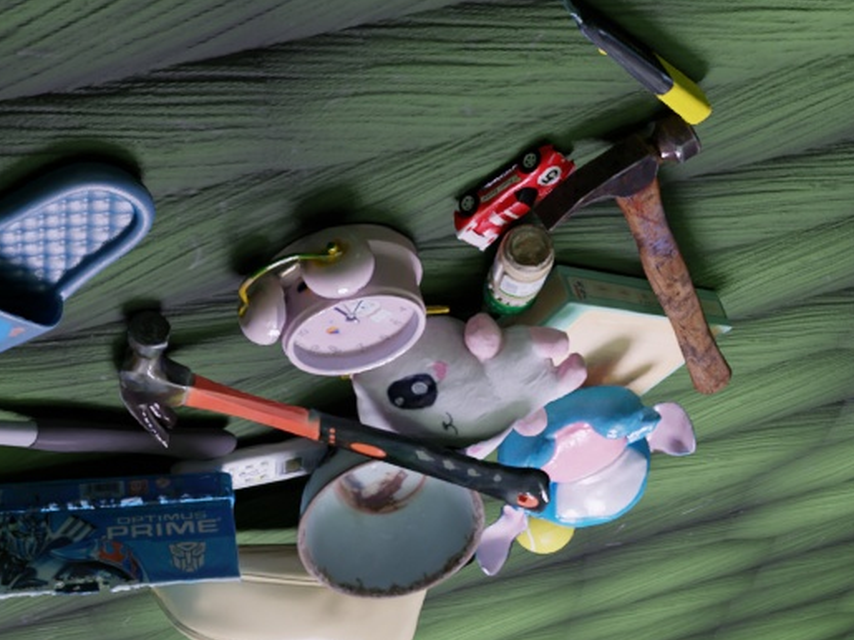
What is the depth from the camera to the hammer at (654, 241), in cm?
116.1
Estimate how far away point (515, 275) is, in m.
1.079
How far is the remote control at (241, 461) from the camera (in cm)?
129.4
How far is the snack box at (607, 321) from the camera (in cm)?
126.4
